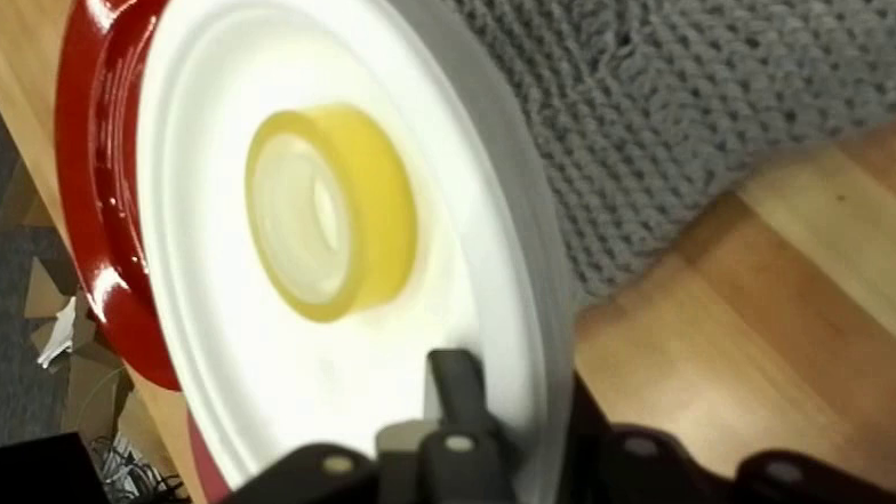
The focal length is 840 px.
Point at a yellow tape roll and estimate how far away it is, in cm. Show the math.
Pixel: (328, 190)
Opposite edges: (305, 110), (355, 310)
Span in pixels = sqrt((355 - 305)**2 + (310 - 110)**2) = 206 px
Physical span ~ 4.6 cm
Depth = focal length * physical span / span in pixels = 840 * 4.6 / 206 = 18.8 cm
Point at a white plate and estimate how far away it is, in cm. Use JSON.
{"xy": [383, 47], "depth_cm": 14.0}
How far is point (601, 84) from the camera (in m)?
0.247
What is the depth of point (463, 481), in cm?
11.5
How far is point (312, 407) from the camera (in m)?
0.236
